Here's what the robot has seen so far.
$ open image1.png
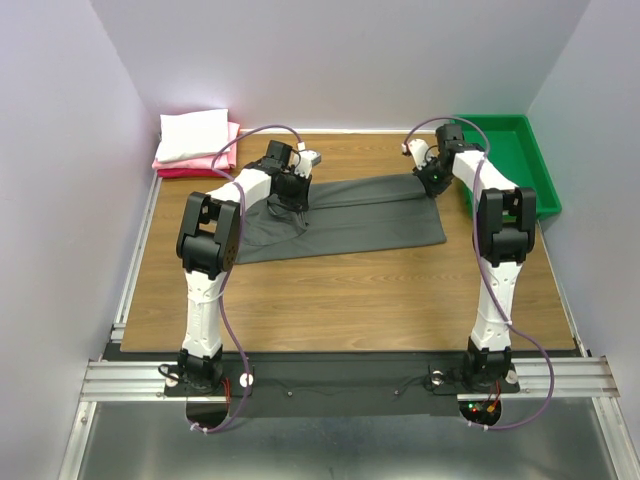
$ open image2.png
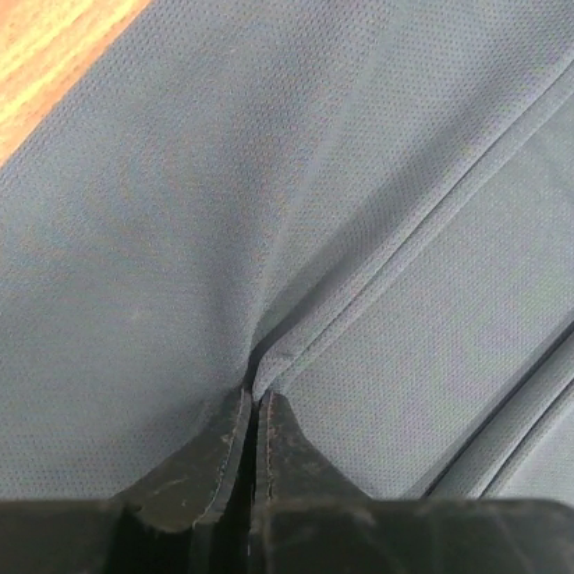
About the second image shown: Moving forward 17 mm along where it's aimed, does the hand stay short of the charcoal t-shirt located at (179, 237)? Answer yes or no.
Yes
